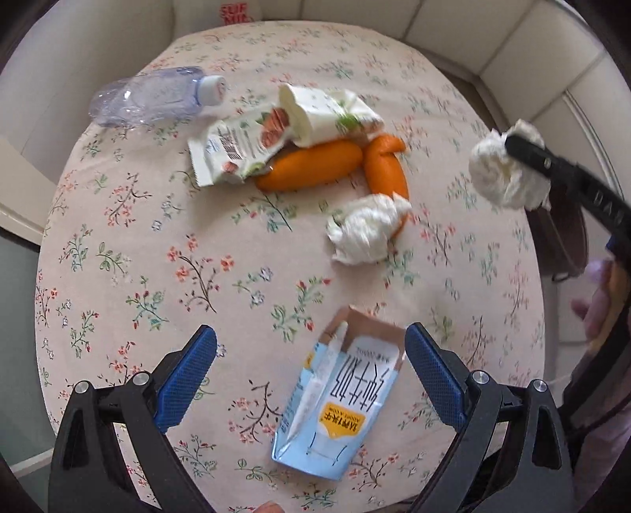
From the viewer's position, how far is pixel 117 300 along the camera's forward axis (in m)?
0.151

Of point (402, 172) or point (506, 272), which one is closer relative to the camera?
point (402, 172)

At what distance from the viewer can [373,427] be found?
6.12 inches

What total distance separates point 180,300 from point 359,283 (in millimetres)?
135

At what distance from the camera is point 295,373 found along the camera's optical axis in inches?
6.30

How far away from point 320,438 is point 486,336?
18.3 centimetres

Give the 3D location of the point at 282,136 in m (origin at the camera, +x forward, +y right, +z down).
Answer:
(0.185, -0.024, -0.105)

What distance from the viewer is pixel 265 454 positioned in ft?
0.463

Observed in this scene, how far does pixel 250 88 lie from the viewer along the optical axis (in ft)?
0.701

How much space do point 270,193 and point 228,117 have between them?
0.102 m

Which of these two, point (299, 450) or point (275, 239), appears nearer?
point (299, 450)

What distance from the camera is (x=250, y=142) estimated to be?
186 millimetres

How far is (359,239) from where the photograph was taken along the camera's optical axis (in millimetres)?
157

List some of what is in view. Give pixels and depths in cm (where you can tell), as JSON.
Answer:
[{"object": "flattened blue milk carton", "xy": [339, 399], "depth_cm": 13.5}, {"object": "clear plastic bottle", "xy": [154, 95]}, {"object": "crushed paper cup", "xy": [327, 115], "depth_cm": 15.8}, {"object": "snack wrapper", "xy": [233, 152], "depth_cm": 18.0}, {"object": "floral tablecloth", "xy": [197, 276], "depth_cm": 16.6}]

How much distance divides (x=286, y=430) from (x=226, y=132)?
0.768 feet

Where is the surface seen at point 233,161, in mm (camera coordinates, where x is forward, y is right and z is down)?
(172, -60, -78)

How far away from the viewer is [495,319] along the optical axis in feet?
0.627

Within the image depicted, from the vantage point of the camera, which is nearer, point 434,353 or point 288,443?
point 434,353
